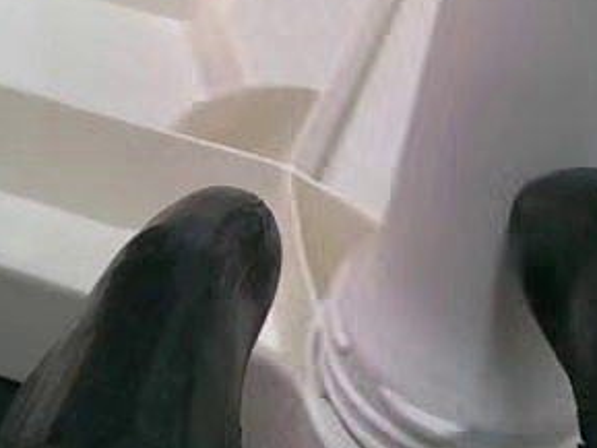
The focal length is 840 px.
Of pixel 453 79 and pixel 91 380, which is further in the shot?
pixel 453 79

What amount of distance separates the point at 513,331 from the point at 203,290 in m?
0.044

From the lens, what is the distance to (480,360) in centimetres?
10.5

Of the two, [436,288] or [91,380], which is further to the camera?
[436,288]

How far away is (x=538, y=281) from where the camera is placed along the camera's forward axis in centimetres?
9.0

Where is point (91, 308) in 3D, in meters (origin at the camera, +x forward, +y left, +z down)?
(0.072, 0.017, 0.007)

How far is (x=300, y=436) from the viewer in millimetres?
119

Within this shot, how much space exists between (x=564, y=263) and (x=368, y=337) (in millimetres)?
33

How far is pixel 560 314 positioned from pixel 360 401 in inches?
1.41

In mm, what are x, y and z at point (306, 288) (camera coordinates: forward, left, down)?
(118, -1, 8)

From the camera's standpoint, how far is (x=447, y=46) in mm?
91

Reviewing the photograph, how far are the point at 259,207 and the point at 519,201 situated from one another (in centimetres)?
2.9

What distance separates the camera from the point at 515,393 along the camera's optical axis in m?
0.107

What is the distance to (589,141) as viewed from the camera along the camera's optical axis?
0.300 feet

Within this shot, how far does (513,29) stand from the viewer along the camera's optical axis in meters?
0.087

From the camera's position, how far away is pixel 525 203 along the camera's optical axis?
93mm

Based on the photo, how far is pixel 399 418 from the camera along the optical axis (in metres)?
0.112

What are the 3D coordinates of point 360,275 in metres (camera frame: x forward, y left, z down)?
(0.113, -0.008, 0.007)

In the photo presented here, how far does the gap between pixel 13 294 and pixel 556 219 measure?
0.089m

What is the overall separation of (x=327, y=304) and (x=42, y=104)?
0.228ft
